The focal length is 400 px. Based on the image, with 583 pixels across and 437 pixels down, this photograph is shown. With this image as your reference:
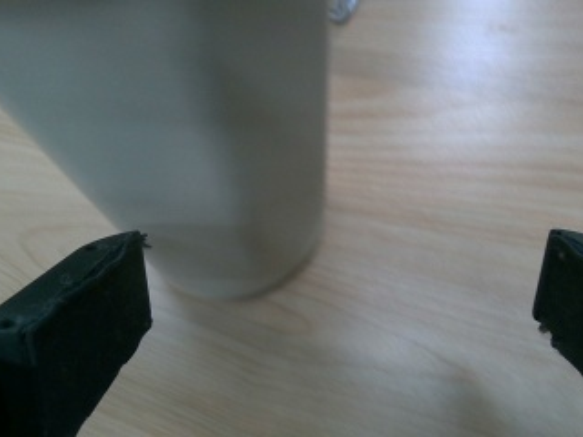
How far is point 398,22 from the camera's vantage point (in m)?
0.236

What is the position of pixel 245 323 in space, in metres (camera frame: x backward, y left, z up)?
(-0.137, 0.016, -0.036)

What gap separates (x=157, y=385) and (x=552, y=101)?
0.206 meters

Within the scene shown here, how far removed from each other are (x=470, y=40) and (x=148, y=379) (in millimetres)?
228

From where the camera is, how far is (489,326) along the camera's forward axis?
4.92 inches

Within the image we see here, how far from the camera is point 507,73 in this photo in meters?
0.196

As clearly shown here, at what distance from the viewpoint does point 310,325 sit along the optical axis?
0.133 metres

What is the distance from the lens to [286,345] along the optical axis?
130 millimetres

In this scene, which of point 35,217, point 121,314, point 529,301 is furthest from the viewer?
point 35,217

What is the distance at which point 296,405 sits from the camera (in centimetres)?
11.9

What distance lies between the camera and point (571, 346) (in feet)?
0.248

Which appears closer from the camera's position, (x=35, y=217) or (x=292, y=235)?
(x=292, y=235)

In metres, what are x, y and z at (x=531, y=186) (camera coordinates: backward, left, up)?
(-0.154, -0.096, 0.013)

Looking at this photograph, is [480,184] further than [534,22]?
No

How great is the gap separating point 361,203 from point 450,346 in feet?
0.209

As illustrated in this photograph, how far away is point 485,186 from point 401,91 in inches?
2.73

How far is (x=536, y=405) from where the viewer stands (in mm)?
110
